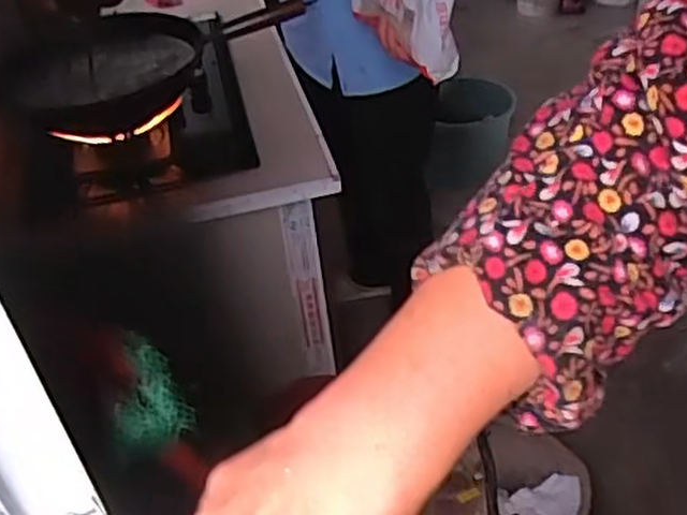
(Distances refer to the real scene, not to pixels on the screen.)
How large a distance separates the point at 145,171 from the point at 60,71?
20.6cm

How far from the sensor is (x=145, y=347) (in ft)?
1.900

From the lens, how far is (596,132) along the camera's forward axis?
0.295m

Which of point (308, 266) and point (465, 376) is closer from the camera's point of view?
point (465, 376)

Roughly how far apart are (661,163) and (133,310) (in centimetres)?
113.9

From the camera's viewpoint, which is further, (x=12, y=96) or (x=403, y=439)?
(x=12, y=96)

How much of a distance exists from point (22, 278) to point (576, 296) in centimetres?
107.7

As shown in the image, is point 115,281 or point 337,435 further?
point 115,281

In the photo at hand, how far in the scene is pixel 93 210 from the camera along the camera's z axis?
124.6cm

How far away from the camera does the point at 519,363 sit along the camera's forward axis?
0.966ft

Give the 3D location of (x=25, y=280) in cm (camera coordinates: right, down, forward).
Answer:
(-48.8, 3.5, 120.0)

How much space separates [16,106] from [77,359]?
84.1 cm

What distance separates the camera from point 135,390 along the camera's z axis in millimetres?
564

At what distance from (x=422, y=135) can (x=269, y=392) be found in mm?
835

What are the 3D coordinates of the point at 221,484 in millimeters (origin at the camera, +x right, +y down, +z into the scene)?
(-52, 96, 331)

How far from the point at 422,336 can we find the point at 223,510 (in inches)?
4.21

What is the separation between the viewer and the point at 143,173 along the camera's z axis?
4.298 feet

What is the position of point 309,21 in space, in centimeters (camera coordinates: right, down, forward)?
(-6.3, -43.8, 145.2)

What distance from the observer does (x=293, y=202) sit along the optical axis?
1.248 metres

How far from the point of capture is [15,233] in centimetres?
118.5

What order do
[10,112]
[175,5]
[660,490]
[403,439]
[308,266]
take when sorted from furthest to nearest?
[175,5] → [660,490] → [308,266] → [10,112] → [403,439]

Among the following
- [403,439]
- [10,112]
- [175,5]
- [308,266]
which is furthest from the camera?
[175,5]

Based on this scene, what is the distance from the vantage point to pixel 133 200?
126.2cm
